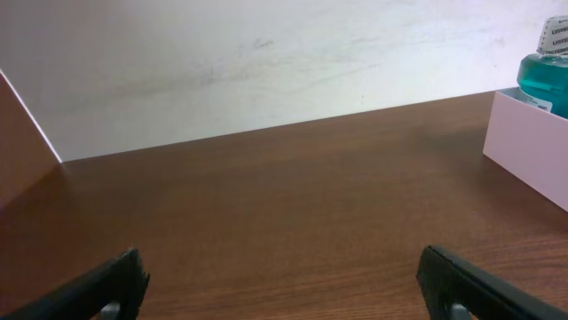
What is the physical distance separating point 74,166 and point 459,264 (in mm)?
769

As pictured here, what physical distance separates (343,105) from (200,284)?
45.4 centimetres

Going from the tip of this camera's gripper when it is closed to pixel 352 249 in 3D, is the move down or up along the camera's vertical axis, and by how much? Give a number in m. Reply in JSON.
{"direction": "down", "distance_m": 0.060}

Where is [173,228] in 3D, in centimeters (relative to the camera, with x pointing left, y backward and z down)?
(15.1, -38.9, 9.1)

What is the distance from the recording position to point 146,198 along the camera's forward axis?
0.463 meters

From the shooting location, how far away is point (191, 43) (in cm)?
55.0

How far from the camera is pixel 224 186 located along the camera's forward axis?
17.88 inches

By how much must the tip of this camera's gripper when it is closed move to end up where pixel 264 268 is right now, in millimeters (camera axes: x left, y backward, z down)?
(20, -209, 80)

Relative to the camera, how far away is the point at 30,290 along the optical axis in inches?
13.24

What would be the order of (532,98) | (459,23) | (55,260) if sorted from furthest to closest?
(459,23)
(55,260)
(532,98)

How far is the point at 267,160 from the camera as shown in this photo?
0.498m

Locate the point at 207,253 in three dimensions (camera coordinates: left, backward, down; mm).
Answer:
(91, -338, 109)

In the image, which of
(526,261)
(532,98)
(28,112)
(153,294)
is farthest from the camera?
(28,112)

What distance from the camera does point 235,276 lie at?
11.92 inches

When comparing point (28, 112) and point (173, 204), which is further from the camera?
point (28, 112)

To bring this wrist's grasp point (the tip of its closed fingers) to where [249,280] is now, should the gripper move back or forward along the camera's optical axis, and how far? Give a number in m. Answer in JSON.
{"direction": "forward", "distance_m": 0.200}

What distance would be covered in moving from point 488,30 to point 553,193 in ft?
1.228

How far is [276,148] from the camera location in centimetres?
53.2

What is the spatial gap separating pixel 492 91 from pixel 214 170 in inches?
23.06

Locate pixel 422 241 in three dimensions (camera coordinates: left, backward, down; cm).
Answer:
(-14.2, -29.7, 8.3)

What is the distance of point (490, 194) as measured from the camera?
335 mm

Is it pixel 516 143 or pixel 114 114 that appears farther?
pixel 114 114

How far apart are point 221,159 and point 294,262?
0.935 ft

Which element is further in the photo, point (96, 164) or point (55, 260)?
point (96, 164)

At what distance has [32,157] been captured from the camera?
2.011 ft

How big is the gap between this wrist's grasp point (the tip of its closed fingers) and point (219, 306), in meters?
0.218

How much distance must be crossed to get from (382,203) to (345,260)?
0.324 ft
